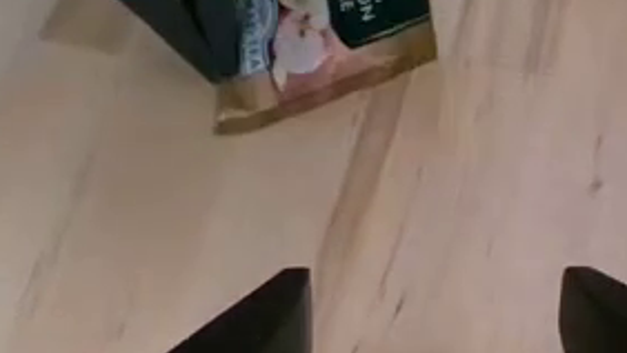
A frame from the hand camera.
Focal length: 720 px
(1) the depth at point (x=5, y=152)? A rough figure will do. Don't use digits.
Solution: twenty-three centimetres
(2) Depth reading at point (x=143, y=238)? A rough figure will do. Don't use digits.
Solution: twenty-one centimetres
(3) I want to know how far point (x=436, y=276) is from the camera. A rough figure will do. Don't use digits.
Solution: nineteen centimetres
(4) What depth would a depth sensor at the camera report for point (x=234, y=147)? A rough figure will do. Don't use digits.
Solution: twenty-one centimetres
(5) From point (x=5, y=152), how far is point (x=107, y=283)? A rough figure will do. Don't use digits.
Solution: six centimetres
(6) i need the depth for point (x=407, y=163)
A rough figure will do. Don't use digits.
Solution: twenty centimetres
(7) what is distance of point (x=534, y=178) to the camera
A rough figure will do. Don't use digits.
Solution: nineteen centimetres
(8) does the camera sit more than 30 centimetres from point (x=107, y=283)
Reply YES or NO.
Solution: NO
